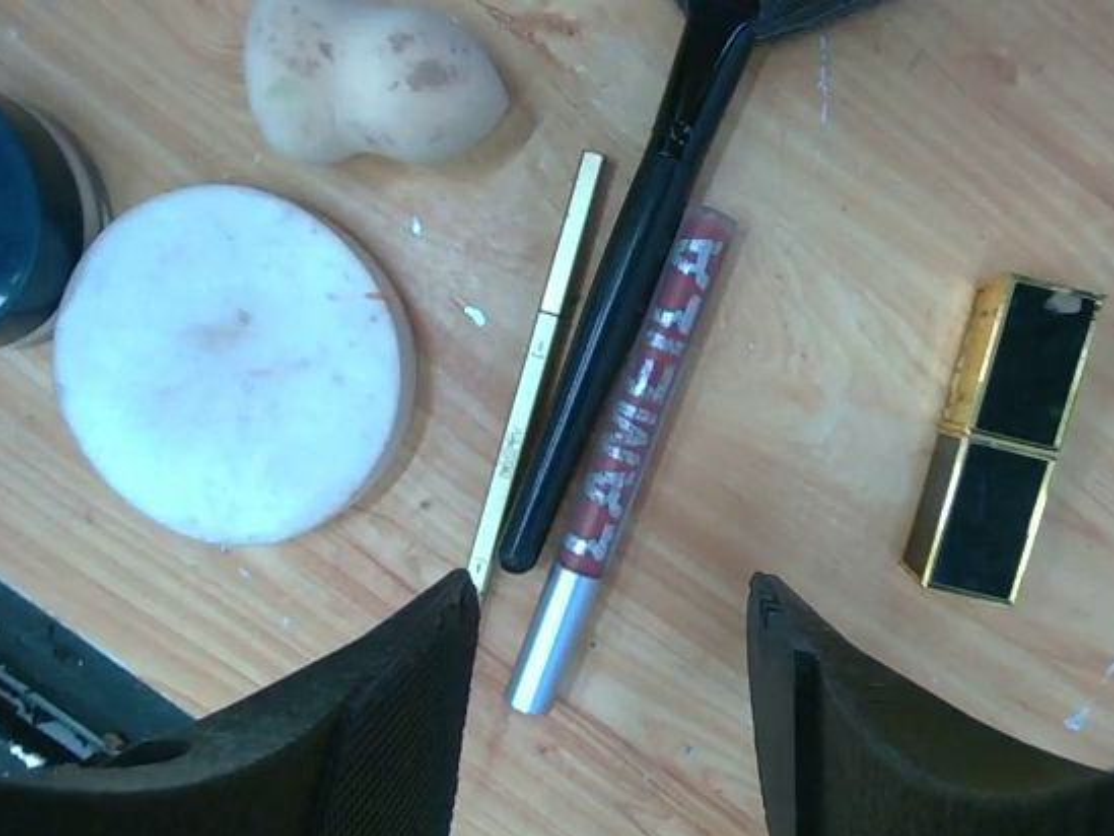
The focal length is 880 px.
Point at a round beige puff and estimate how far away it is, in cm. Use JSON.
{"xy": [236, 374], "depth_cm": 21.3}
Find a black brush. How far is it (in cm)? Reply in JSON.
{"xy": [697, 92], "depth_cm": 20.1}
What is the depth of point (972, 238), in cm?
21.2
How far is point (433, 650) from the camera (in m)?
0.111
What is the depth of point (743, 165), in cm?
21.3
